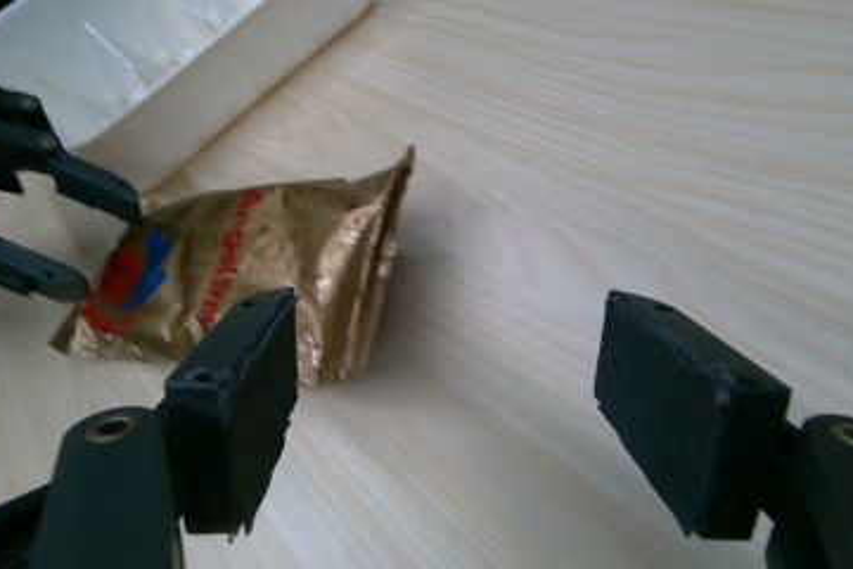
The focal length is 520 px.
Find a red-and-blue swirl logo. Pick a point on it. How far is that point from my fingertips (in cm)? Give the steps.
Where the fingertips would meet: at (438, 314), depth ≈ 11.2 cm
Red-and-blue swirl logo: at (133, 276), depth ≈ 24.8 cm
Forward = object depth − fingertip depth = 24.8 − 11.2 = 13.6 cm
Right of the fingertips ≈ -13.6 cm
Down from the fingertips ≈ -1.0 cm
Straight-line distance = √(forward² + right² + down²) = √(13.6² + (-13.6)² + (-1.0)²) = 19.3 cm
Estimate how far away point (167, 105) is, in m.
0.298
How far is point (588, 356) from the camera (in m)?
0.174
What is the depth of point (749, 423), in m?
0.066
